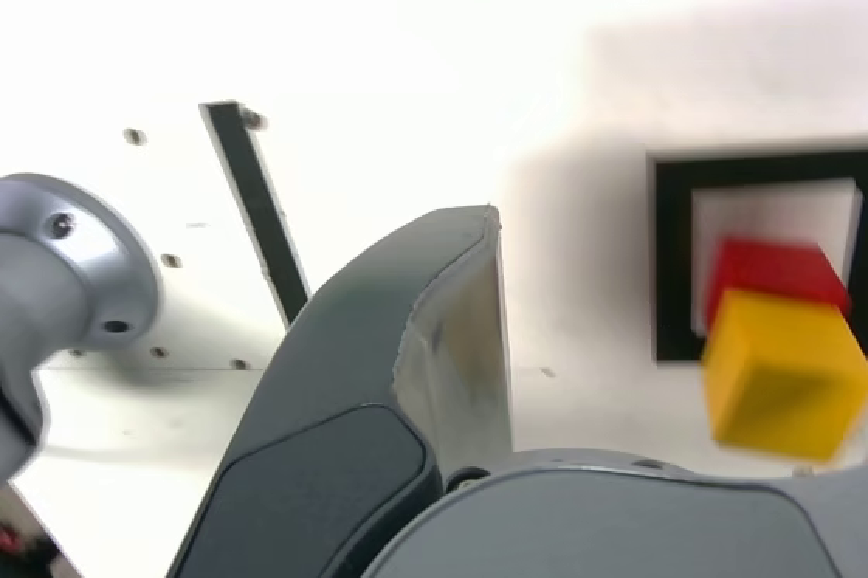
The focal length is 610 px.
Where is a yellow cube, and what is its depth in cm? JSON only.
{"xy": [786, 371], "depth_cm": 19.1}
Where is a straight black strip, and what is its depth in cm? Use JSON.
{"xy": [239, 157], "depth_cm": 27.6}
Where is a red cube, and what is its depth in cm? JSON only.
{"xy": [791, 270], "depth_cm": 23.3}
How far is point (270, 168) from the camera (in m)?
0.276
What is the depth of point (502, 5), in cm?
22.5
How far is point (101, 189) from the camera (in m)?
0.298
